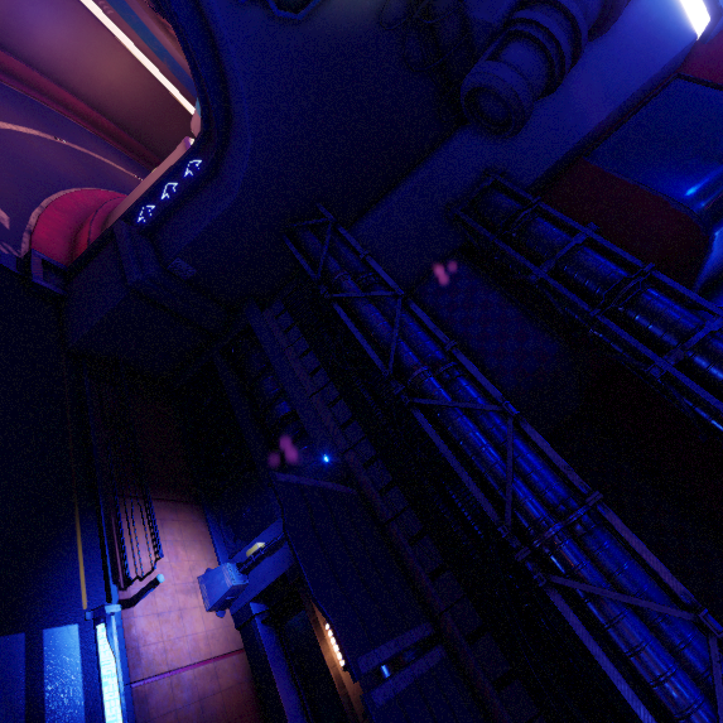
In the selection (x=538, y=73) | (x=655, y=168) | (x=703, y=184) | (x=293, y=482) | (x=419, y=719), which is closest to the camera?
(x=419, y=719)

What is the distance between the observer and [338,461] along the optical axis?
11.1 m

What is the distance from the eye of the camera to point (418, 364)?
1162cm

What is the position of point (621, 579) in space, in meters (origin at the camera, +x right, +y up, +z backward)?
(5.53, -4.61, -8.50)

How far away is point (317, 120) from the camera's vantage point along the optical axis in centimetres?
1437

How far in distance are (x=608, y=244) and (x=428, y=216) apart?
7.36 metres

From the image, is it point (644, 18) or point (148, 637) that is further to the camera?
point (644, 18)

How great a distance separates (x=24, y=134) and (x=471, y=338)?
3077cm

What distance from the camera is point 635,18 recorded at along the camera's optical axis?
52.5 feet

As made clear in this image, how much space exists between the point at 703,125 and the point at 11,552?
88.4 feet

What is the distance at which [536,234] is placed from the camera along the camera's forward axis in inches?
603

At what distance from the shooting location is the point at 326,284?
1613cm

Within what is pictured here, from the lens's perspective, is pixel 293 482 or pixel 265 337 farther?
pixel 265 337

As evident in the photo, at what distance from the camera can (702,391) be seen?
35.7 feet

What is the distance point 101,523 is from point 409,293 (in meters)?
14.0

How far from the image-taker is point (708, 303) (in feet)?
37.8

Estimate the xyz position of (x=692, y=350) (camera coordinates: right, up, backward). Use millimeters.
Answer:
(9914, 363, -11698)

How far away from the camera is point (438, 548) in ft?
36.3

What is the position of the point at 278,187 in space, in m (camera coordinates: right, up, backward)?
(-3.15, 6.71, -15.40)

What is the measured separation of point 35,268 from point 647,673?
74.3ft

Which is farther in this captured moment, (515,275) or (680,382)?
(515,275)

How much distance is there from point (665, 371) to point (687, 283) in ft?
28.6

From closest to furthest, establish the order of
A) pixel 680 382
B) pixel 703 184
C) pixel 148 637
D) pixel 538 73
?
pixel 148 637, pixel 680 382, pixel 538 73, pixel 703 184
